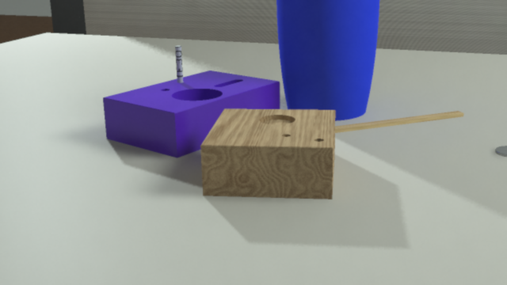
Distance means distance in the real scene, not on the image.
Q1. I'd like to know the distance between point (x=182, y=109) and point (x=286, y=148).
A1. 121 mm

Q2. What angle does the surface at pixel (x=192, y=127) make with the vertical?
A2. 0°

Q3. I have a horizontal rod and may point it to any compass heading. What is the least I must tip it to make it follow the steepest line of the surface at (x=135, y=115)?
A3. 90°

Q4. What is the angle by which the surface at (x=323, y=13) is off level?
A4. 89°

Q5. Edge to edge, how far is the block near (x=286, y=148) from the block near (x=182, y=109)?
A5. 21 mm

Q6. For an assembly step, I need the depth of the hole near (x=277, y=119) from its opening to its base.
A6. 4 mm

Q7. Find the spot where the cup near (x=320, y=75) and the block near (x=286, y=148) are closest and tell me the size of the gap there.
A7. 85 mm

